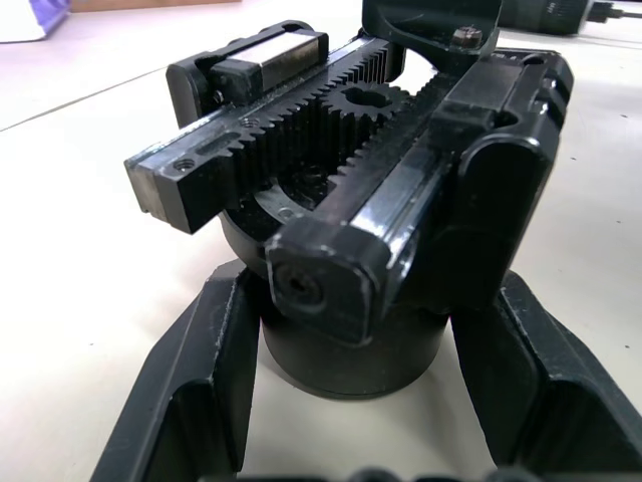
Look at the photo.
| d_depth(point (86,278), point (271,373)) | 3 cm |
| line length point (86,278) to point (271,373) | 7 cm |
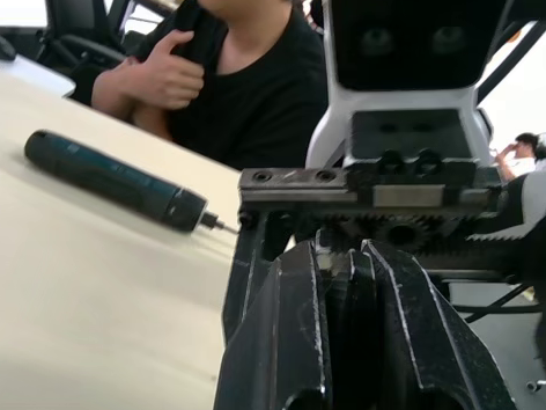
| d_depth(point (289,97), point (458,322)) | 78 cm |
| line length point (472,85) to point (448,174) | 3 cm |
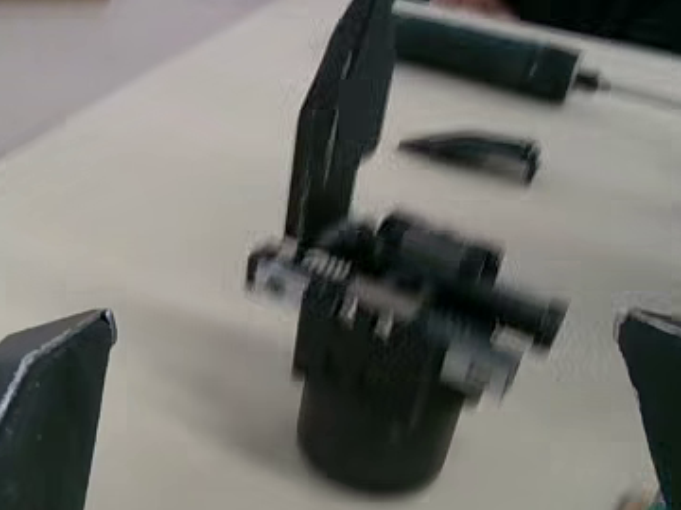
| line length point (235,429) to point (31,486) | 16 cm |
